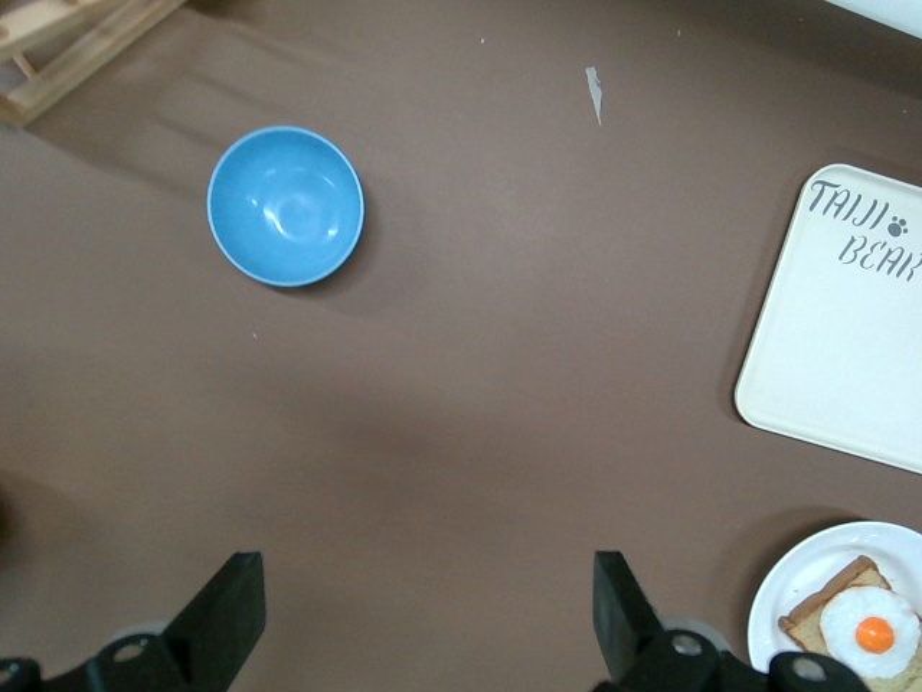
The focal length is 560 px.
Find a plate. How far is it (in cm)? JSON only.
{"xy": [811, 562], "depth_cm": 56.1}
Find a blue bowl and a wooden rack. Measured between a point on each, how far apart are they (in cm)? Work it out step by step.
Blue bowl: pixel (285, 202), depth: about 51.3 cm
Wooden rack: pixel (117, 22), depth: about 49.1 cm
Difference in the image plane: about 21.1 cm
Depth difference = 51.3 - 49.1 = 2.2 cm
Straight-line distance = sqrt(difference in the image plane^2 + depth difference^2) = sqrt(21.1^2 + 2.2^2) = 21.2 cm
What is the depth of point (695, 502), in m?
0.567
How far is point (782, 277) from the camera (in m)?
0.540
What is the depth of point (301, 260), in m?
0.515
